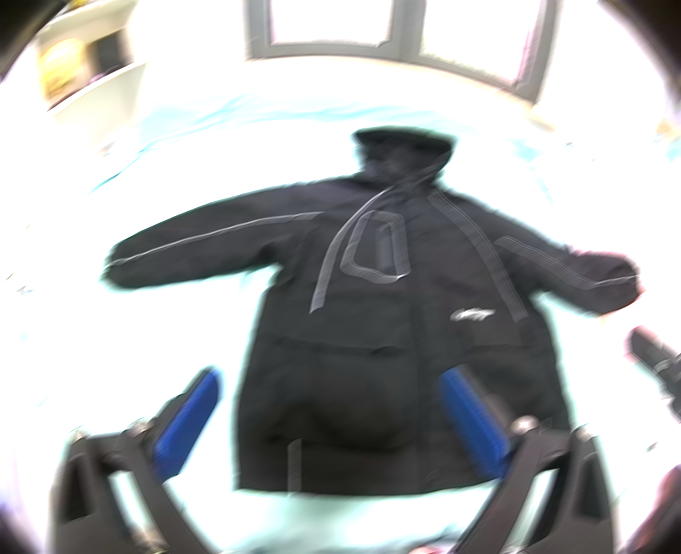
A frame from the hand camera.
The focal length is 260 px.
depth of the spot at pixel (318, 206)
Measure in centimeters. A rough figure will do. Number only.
50
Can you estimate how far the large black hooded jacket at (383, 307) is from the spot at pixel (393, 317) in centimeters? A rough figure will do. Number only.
2
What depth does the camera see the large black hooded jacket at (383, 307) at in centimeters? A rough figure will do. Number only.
40
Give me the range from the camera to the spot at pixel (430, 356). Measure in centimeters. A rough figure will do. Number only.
35
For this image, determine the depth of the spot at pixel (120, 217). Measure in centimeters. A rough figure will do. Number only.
50
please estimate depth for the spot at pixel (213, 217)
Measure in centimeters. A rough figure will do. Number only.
47
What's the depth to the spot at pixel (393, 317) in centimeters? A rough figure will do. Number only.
39
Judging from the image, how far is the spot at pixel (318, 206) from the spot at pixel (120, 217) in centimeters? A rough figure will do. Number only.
53
